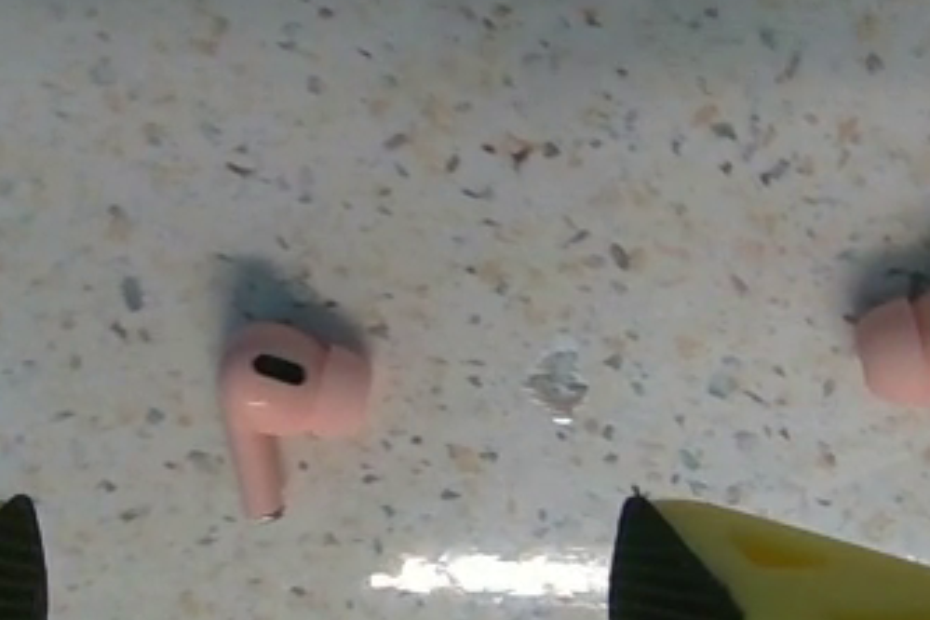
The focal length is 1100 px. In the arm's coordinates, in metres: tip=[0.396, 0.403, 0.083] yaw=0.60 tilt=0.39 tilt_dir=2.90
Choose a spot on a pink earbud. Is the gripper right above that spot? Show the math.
Pink earbud: at (289, 384)
Where the gripper would land: (445, 321)
Error right in the image ≈ -0.019 m
Error up in the image ≈ -0.006 m
Image right, in the arm's axes = (cos(yaw), sin(yaw)) = (cos(0.60), sin(0.60)) = (0.825, 0.565)
Image up, in the arm's axes = (-sin(yaw), cos(yaw)) = (-0.565, 0.825)
Move = error right × image right + error up × image up = -0.019 × (0.825, 0.565) + (-0.006) × (-0.565, 0.825) = (-0.012, -0.016) m
Target = tip + move = (0.396, 0.403) + (-0.012, -0.016) = (0.384, 0.387) m
Distance to move = √((-0.012)² + (-0.016)²) = 0.02000 m
Lined up (within 0.02 m)? 0.02000 ≥ 0.02, so no
